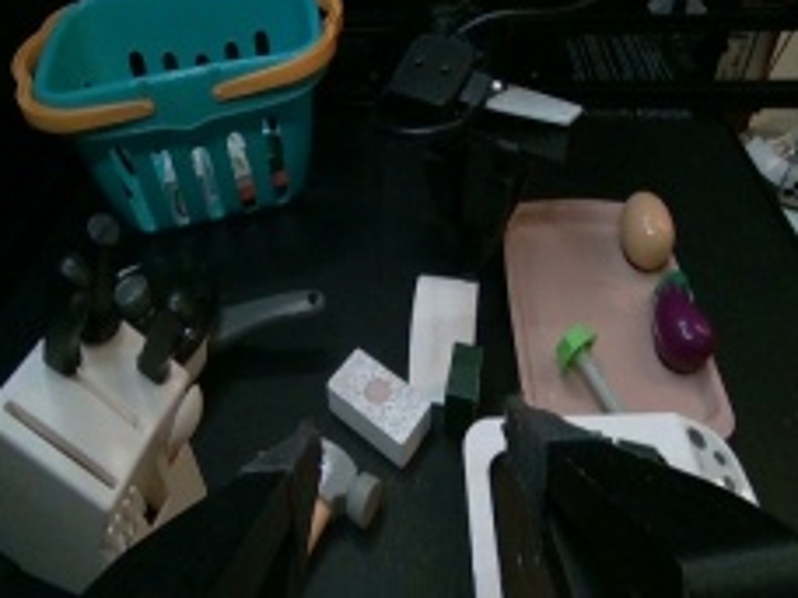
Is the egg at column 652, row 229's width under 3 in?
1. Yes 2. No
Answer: 1. Yes
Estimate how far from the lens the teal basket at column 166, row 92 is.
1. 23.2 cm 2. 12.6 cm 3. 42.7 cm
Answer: 3. 42.7 cm
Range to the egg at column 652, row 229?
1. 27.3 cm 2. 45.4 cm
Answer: 2. 45.4 cm
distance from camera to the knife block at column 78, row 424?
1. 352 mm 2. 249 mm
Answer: 2. 249 mm
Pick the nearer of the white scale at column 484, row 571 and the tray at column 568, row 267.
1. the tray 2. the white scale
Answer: 2. the white scale
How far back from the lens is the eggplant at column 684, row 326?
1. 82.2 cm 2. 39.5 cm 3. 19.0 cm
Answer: 2. 39.5 cm
